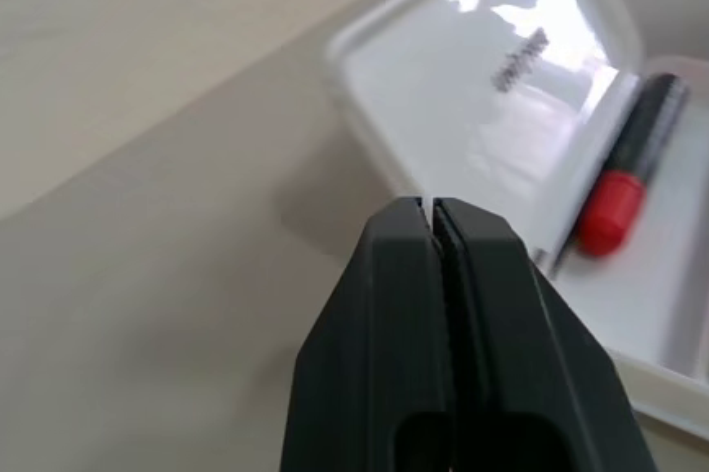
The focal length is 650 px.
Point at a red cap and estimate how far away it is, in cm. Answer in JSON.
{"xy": [616, 200], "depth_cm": 21.7}
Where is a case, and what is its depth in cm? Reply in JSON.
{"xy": [486, 79], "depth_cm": 21.3}
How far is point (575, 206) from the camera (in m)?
0.22
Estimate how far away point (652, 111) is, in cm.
26.0
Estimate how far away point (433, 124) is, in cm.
18.7
